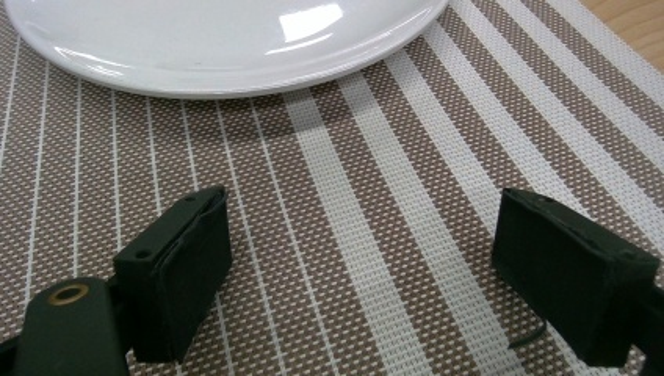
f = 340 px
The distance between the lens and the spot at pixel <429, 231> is 10.5 centimetres.
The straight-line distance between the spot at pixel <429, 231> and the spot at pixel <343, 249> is 2.7 centimetres.
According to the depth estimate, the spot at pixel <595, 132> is 12.4 centimetres from the camera.
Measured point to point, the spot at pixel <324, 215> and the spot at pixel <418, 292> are 3.6 centimetres apart.
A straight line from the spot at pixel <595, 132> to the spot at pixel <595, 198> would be 2.9 centimetres long.
